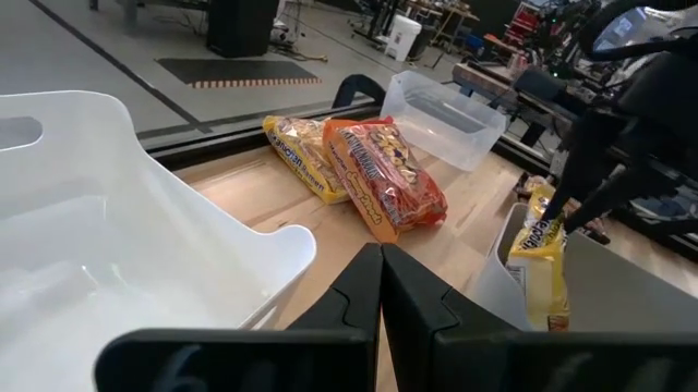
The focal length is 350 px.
distance camera the spot at pixel (587, 270)
Answer in mm. roughly 336 mm
How far off is the spot at pixel (51, 331) from the spot at pixel (211, 72)? Answer in mm. roughly 3188 mm
Is the spot at pixel (567, 93) nearer the camera than the spot at pixel (377, 146) is? yes
What's the depth of the spot at pixel (152, 258) in this frame? Answer in mm. roughly 233 mm
Kindly provide the distance between the spot at pixel (587, 270) and the spot at pixel (111, 171). Answer in mm. roughly 415 mm
Measured from the camera, is the spot at pixel (211, 72) farther than the spot at pixel (51, 331)? yes
What distance is the spot at pixel (111, 171) from the camera at? Answer in mm. roughly 248 mm
